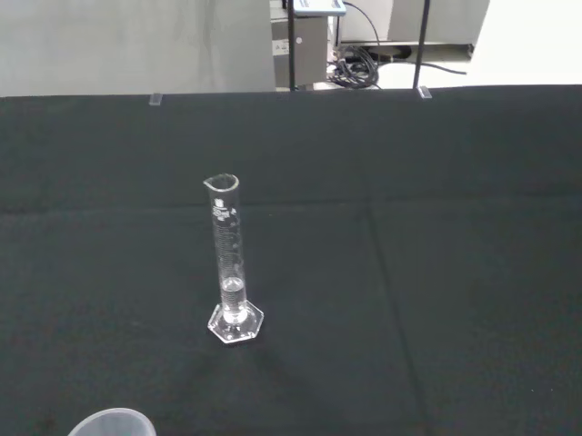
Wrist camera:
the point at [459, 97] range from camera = 1.035 metres.
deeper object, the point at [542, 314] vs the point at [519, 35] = The point at [519, 35].
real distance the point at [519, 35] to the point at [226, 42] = 0.930 metres.
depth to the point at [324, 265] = 0.694 metres.
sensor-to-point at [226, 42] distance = 1.887 metres.
